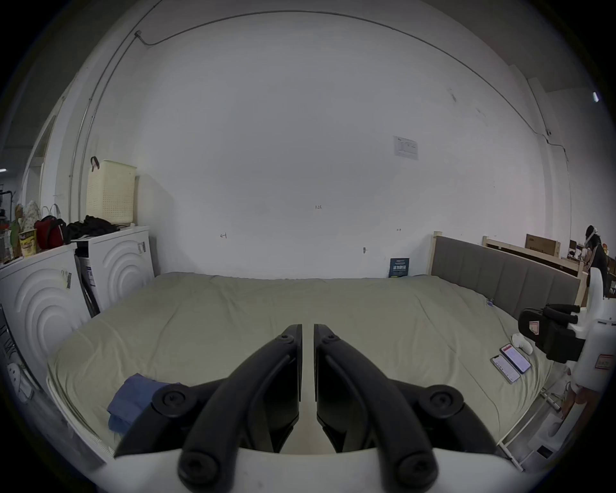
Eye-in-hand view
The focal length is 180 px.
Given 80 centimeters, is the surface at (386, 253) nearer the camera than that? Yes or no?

no

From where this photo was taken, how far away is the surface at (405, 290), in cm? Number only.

94.9

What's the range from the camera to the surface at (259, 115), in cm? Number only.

102.4

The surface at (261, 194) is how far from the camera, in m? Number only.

1.132

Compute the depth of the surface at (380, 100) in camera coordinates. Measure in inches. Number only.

41.0

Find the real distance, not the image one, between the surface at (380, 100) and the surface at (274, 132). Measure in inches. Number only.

34.2

